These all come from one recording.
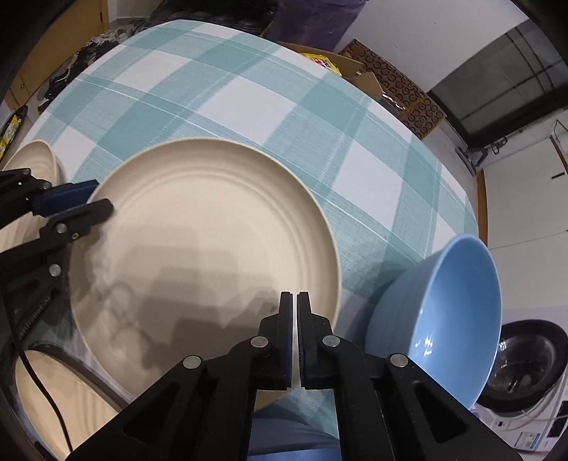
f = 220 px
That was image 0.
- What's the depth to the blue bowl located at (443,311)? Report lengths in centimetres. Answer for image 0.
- 16.4cm.
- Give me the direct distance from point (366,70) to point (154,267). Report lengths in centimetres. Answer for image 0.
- 88.7cm.
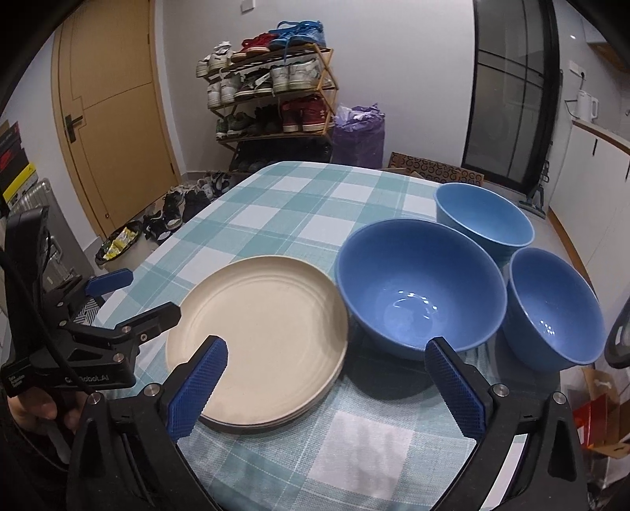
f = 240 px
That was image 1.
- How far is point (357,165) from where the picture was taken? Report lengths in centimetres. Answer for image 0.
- 19.4cm.
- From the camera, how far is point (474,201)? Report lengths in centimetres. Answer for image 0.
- 111.3cm.
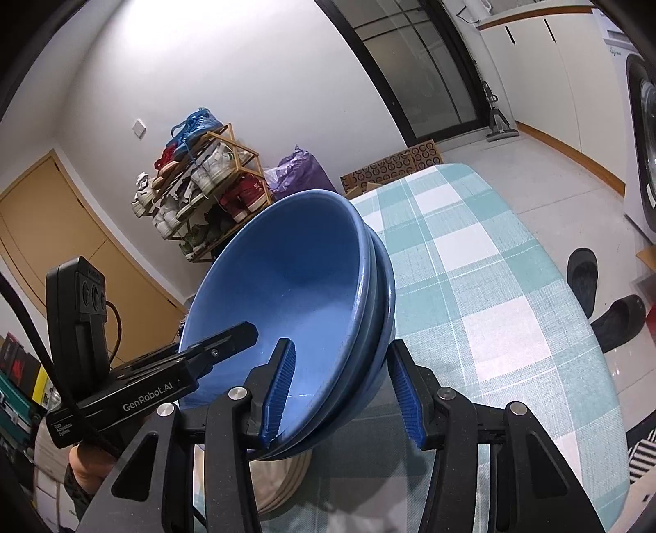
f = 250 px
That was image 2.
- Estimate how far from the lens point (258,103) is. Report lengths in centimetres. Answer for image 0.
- 17.4cm.
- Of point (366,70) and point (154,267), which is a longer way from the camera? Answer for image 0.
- Point (366,70).
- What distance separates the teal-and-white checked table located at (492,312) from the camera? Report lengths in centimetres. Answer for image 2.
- 22.9cm.
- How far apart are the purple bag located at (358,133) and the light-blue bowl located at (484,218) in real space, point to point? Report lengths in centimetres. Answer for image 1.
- 65.0cm.
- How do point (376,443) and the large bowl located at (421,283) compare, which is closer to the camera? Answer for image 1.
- Point (376,443).
